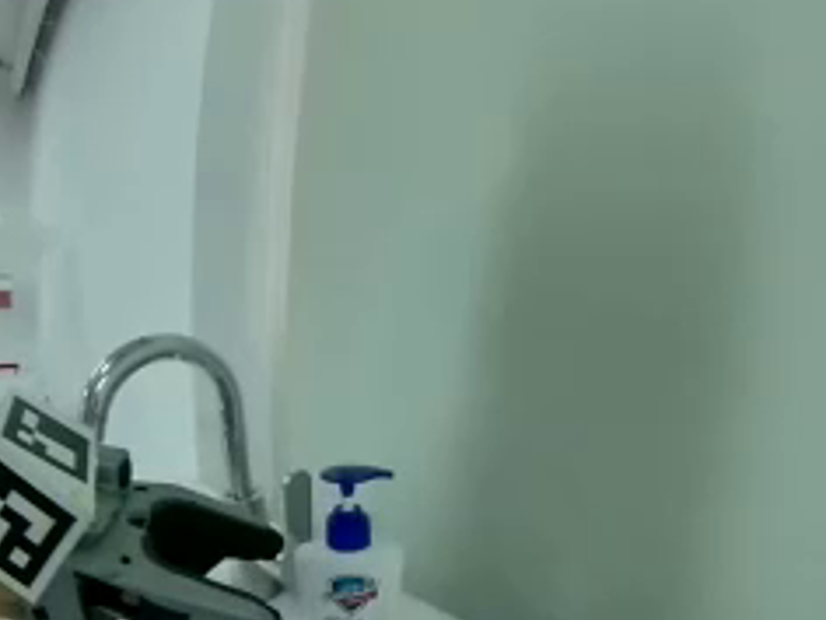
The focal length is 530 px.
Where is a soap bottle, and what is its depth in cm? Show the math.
Pixel: (348, 572)
Opposite edges: (295, 558), (400, 558)
Apparent span = 400 - 295 = 105 px
Actual span ≈ 7.2 cm
Distance from the camera = focal length * actual span / apparent span = 530 * 7.2 / 105 = 36.3 cm
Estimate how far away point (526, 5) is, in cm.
45.2
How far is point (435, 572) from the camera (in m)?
0.578
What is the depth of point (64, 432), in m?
0.255
